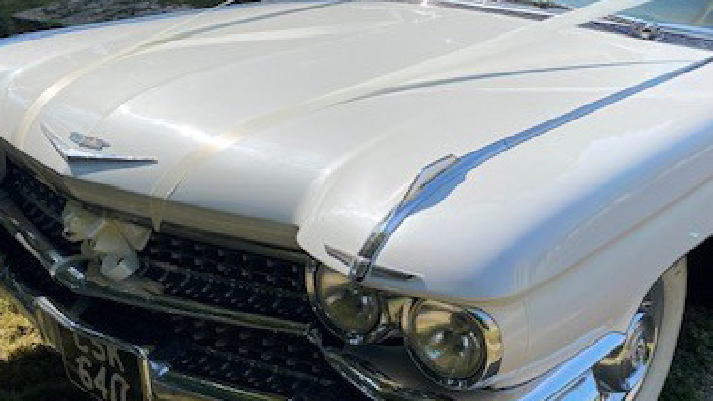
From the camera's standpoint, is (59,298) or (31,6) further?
(31,6)

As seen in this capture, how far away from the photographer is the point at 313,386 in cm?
200

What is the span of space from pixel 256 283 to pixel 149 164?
1.16 feet

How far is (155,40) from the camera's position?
2.95 meters

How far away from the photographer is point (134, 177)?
210cm

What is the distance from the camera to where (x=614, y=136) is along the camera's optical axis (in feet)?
6.84

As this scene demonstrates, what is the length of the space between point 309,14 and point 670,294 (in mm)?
1654

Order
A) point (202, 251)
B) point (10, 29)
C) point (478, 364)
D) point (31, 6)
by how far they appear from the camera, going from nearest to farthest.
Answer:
point (478, 364)
point (202, 251)
point (10, 29)
point (31, 6)

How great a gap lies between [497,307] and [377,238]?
258 millimetres

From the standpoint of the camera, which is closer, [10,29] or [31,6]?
[10,29]

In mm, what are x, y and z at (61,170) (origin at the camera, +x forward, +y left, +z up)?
(2210, 679, 69)

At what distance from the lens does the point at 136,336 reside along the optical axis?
87.2 inches

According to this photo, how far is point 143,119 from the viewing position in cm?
225

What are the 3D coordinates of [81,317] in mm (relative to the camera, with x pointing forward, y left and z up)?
(2293, 656, -280)

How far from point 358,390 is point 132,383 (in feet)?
1.88

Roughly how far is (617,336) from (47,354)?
189 cm

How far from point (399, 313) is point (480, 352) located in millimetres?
178

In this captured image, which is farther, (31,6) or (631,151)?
(31,6)

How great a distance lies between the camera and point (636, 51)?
2.74 metres

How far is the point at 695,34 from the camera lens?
289cm

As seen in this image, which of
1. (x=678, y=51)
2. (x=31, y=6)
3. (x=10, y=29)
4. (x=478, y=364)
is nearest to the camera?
(x=478, y=364)

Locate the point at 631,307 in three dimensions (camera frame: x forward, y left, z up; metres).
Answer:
(2.04, -0.61, -0.24)

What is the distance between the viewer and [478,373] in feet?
5.73
